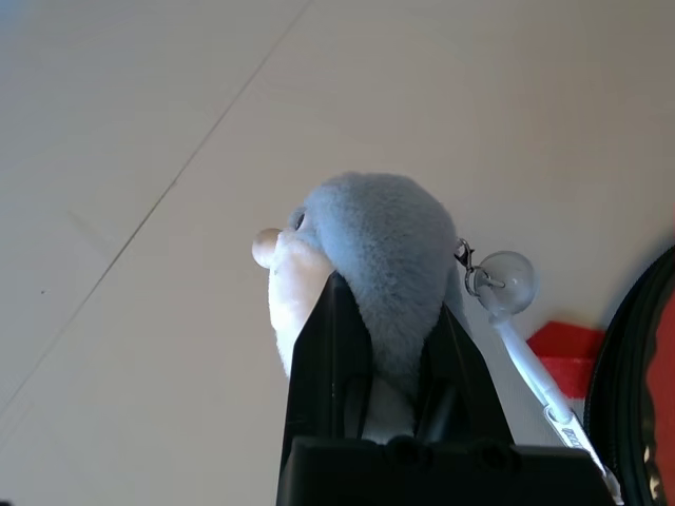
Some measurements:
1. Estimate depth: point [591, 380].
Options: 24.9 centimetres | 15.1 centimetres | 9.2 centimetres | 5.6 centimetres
15.1 centimetres
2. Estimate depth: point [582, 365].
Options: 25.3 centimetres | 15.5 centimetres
15.5 centimetres
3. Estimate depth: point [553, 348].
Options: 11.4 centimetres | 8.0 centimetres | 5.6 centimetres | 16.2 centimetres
16.2 centimetres
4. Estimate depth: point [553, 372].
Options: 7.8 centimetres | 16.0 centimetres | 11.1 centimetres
16.0 centimetres
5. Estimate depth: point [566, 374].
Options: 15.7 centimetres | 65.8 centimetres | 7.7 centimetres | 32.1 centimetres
15.7 centimetres
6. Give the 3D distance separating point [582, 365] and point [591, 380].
0.6 centimetres
